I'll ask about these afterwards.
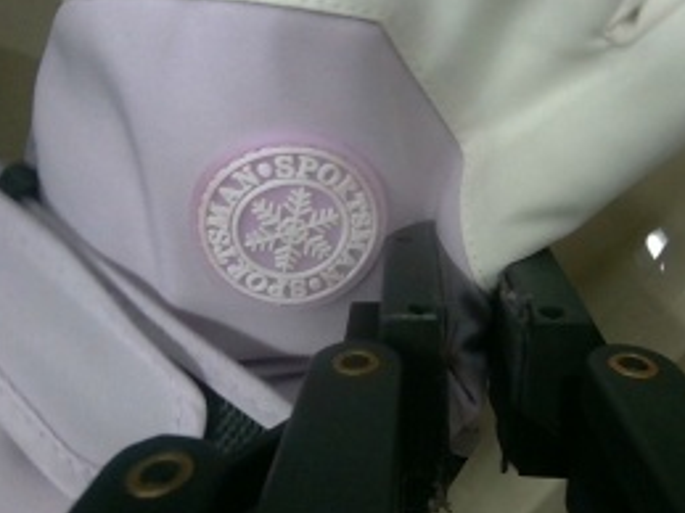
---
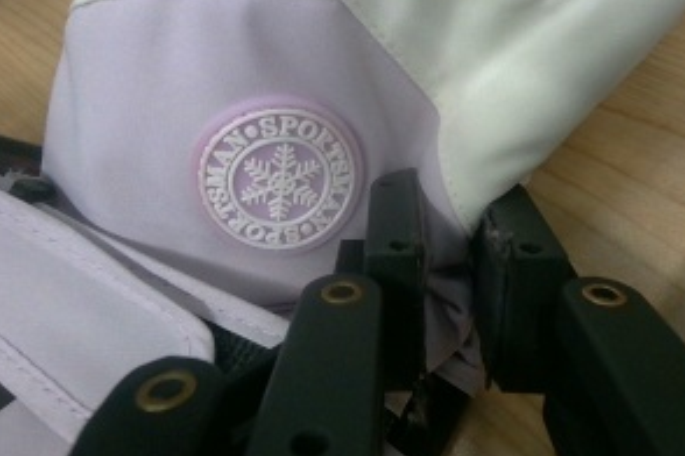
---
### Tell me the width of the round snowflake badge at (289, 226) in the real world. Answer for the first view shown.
0.026 metres

